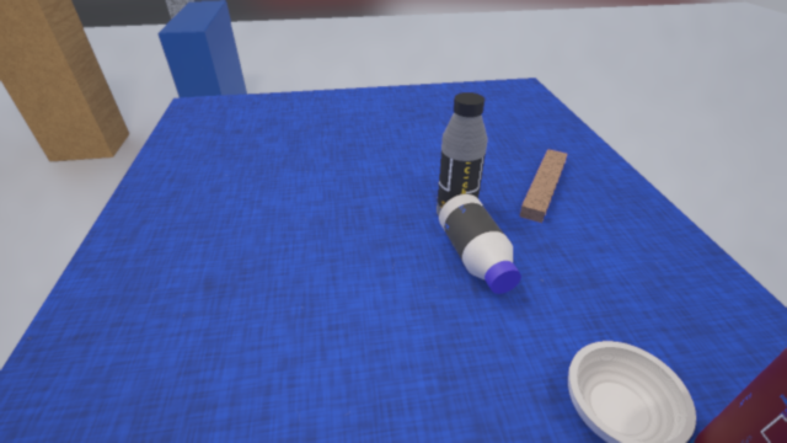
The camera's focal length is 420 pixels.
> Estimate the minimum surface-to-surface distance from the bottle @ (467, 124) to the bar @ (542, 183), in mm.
50 mm
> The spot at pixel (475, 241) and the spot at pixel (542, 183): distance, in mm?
174 mm
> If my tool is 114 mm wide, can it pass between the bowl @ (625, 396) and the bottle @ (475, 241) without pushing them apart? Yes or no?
No
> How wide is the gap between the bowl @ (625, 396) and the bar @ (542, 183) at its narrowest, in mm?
179 mm
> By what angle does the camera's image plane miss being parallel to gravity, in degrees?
39°
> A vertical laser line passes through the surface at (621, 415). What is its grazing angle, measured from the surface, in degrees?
90°
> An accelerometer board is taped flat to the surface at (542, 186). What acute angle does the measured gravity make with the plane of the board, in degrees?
90°
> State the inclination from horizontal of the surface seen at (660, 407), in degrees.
41°
